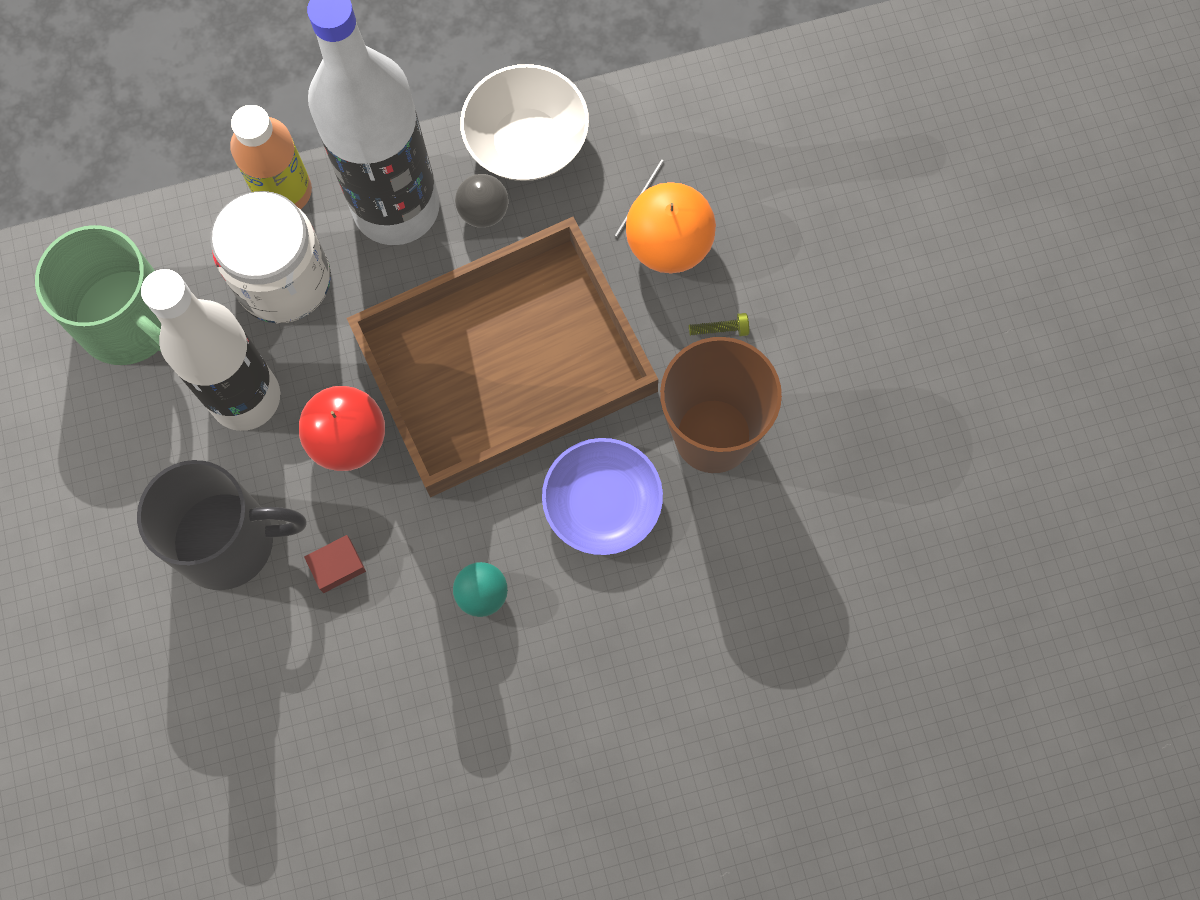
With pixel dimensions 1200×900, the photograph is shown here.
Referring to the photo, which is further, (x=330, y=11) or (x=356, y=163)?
(x=356, y=163)

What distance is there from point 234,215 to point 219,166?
117.7cm

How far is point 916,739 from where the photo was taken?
1.180m

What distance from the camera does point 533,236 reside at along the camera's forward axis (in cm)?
127.2

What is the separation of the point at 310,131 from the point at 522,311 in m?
1.184

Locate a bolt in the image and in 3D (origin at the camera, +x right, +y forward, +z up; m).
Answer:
(723, 326), at (0.102, 1.266, 0.102)

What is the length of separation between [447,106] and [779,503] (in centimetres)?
130.8

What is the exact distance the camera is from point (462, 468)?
121.6 cm

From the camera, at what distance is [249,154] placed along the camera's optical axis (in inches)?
48.23

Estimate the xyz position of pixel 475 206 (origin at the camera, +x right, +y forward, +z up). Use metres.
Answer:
(-0.104, 1.271, 0.203)

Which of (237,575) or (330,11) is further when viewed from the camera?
(237,575)

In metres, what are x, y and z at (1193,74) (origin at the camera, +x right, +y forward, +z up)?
(0.520, 1.338, 0.329)

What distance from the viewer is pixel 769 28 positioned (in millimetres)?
2377

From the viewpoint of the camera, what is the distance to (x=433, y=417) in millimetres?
1259

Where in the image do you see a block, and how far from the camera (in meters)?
[335, 564], 1.211 meters

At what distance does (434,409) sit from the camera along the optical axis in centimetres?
126.0

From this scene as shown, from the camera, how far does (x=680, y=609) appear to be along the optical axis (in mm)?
1212

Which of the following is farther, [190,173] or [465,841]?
[190,173]

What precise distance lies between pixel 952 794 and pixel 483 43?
1573 mm
